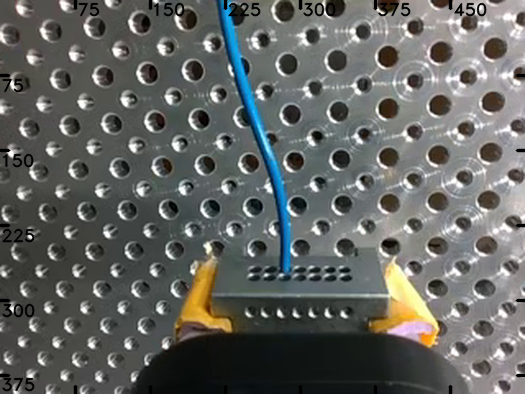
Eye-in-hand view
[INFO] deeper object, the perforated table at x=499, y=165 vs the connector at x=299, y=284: The perforated table
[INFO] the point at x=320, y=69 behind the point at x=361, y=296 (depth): 85 mm
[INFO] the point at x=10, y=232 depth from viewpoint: 251 mm
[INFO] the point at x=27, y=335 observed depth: 267 mm
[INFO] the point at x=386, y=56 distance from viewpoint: 198 mm
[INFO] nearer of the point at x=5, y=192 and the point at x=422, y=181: The point at x=422, y=181
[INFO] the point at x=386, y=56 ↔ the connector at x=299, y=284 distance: 117 mm
